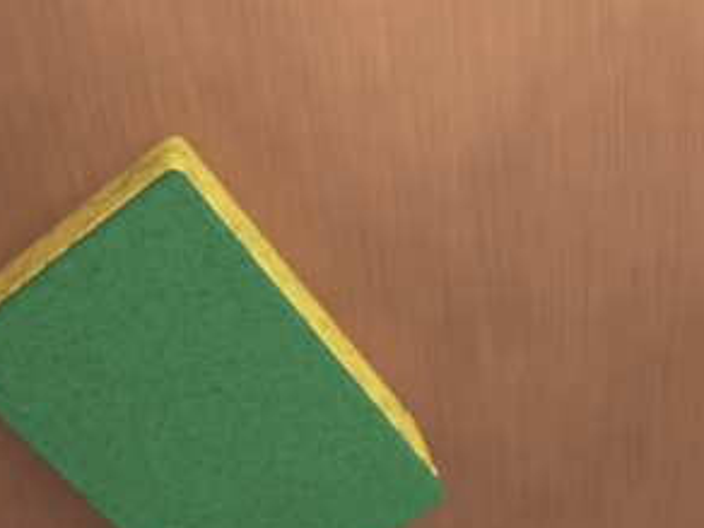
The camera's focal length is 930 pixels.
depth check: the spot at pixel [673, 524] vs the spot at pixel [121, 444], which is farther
It's the spot at pixel [673, 524].
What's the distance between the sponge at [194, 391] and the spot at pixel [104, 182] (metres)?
approx 0.051 metres
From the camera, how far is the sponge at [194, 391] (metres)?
About 0.185 metres from the camera.
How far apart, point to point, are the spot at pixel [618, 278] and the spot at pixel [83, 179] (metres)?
Best guess: 0.125 metres.
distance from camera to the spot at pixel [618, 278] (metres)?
Depth: 0.230 metres.
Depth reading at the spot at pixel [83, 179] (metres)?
Close to 0.198 metres.
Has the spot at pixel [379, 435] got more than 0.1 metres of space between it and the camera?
Yes
